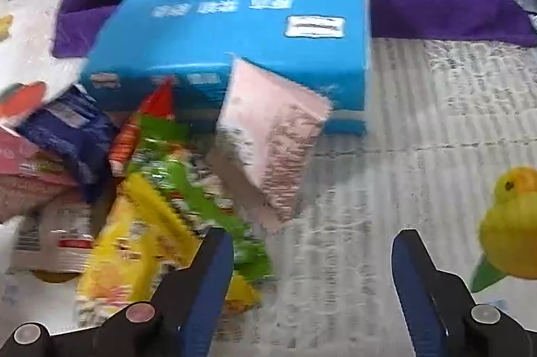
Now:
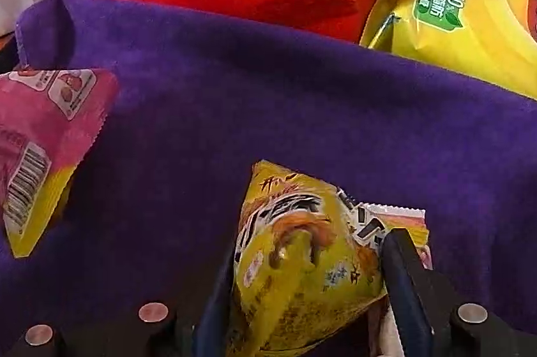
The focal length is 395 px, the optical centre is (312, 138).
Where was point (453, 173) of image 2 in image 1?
out of view
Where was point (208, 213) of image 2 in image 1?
out of view
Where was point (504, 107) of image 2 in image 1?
out of view
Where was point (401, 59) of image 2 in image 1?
out of view
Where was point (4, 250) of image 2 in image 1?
hidden
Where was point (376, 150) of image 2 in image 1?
out of view
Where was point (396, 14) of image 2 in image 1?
out of view
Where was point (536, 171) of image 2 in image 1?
out of view
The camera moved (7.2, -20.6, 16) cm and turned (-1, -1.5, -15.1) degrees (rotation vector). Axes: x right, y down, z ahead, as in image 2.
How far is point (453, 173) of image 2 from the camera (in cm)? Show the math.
In image 1: out of view, so can't triangulate
Depth by eye ≈ 18.1 cm
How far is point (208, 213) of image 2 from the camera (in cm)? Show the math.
In image 1: out of view, so can't triangulate
Depth by eye ≈ 17.1 cm
